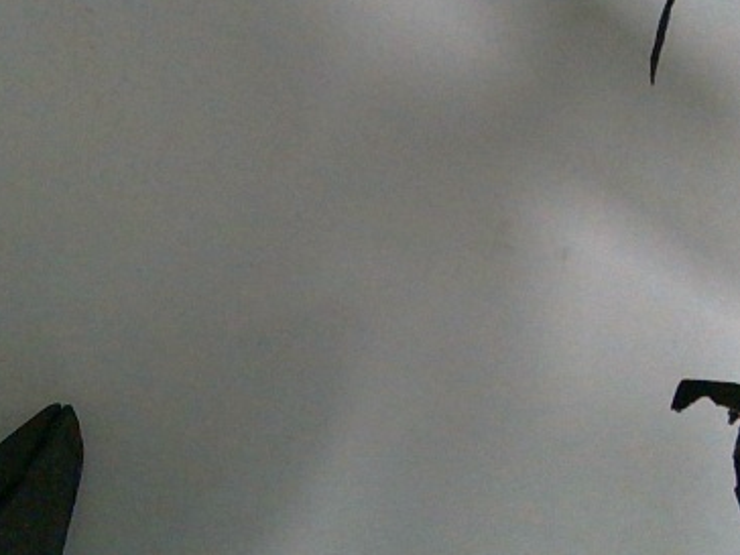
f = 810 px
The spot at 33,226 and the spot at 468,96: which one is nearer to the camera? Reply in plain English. The spot at 33,226 sits closer.
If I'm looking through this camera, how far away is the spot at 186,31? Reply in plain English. 0.112 metres, roughly.
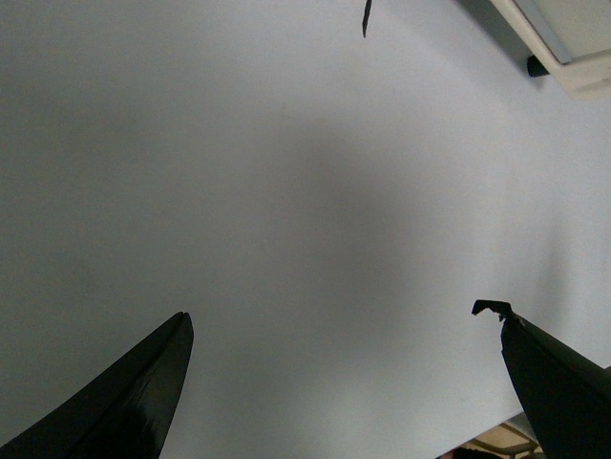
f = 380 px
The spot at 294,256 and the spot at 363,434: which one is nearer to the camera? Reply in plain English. The spot at 294,256 sits closer.
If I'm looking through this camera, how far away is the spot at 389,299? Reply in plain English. 0.199 metres, roughly.
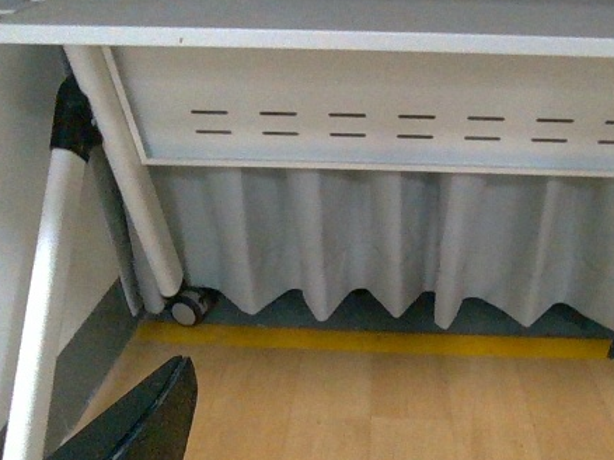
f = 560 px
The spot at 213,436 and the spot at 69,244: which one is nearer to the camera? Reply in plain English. The spot at 69,244 sits closer.
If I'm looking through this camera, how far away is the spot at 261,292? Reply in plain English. 0.944 metres, roughly.
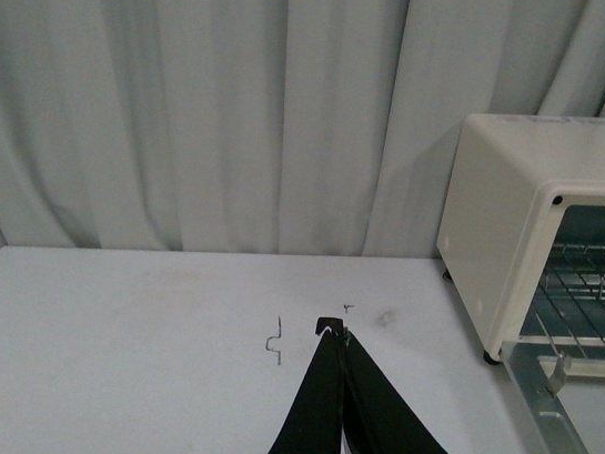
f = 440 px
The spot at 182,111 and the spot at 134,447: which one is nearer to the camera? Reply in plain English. The spot at 134,447 sits closer.
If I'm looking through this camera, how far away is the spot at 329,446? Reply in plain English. 0.064 metres, roughly.
